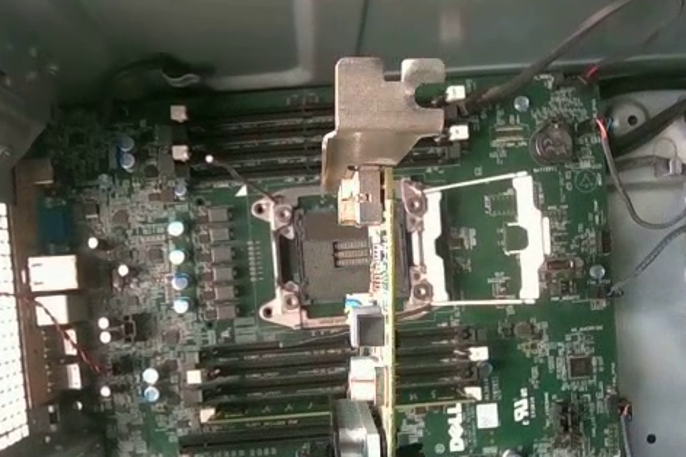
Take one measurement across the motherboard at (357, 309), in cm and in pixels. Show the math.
Actual size ≈ 28.6 cm
Endpoints: (74, 323), (606, 298)
Size in pixels = √((606 − 74)² + (323 − 298)²) = 533 px
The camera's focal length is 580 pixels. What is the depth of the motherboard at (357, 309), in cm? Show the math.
Distance from the camera = focal length × actual size / size in pixels = 580 × 28.6 / 533 = 31.1 cm
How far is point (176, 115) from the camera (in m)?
0.290
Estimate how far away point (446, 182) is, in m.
0.312
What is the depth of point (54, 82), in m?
0.268
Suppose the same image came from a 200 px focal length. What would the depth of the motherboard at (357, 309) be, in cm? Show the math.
Distance from the camera = focal length × actual size / size in pixels = 200 × 28.6 / 533 = 10.7 cm
